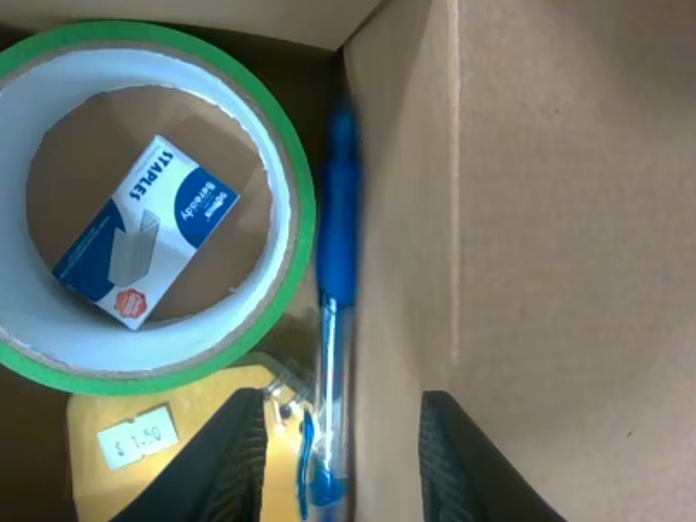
Prompt: Estimate the gripper-frame move that brings the fingertips to the green tape roll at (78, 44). Use inches.
Response: Left: 2.4 inches, up: 2.1 inches, forward: 2.3 inches.

